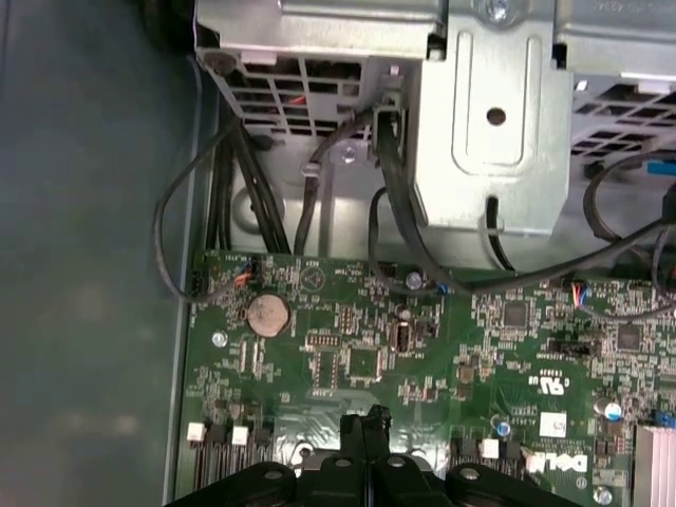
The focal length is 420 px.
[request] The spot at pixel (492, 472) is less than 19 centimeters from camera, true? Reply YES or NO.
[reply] YES
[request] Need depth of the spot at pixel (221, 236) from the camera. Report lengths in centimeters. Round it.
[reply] Approx. 22 centimeters
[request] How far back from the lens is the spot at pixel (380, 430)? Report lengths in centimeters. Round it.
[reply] Approx. 14 centimeters
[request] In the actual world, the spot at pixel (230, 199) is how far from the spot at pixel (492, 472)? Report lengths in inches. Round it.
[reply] Approx. 7 inches
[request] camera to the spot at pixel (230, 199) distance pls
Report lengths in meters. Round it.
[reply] Approx. 0.23 meters
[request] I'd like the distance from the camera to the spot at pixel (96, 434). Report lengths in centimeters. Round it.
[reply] Approx. 14 centimeters
